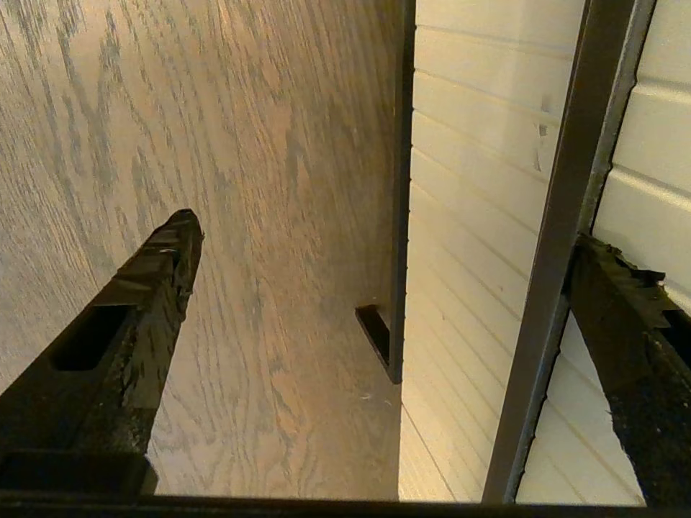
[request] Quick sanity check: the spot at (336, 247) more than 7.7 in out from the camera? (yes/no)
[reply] yes
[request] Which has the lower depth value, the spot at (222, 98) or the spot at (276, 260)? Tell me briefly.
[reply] The spot at (222, 98) is in front.
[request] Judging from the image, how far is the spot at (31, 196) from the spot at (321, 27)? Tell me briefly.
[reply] About 9.7 in.
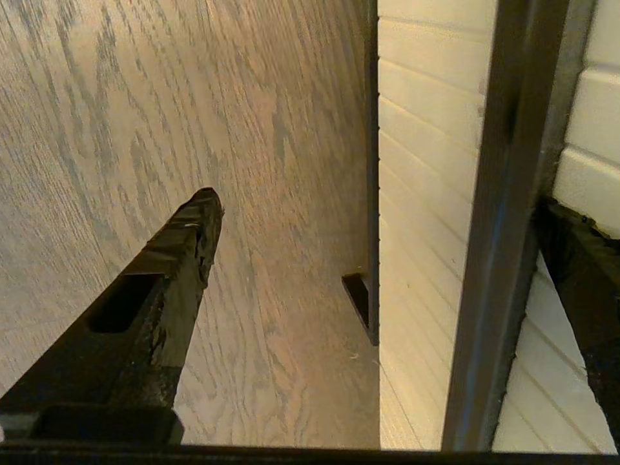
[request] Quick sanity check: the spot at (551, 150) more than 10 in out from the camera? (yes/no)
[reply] no
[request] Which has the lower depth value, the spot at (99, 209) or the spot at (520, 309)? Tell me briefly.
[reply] The spot at (520, 309) is in front.
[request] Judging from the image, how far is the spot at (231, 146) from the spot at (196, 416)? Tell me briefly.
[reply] About 13.5 in.
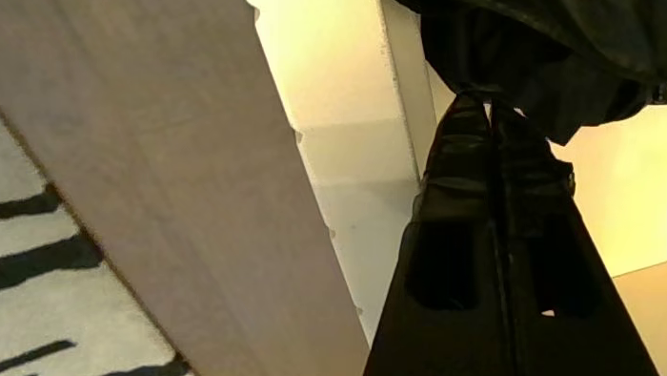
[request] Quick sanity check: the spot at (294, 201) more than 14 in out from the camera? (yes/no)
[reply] yes
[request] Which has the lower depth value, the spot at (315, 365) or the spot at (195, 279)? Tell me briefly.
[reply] The spot at (195, 279) is in front.
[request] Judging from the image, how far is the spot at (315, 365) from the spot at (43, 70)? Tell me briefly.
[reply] About 17.7 in.
